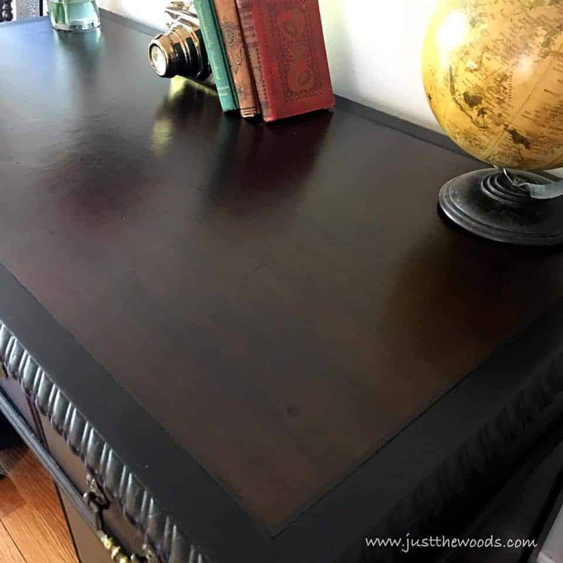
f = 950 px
The camera lens at 179,53 has a depth from the camera of 45.2 in.
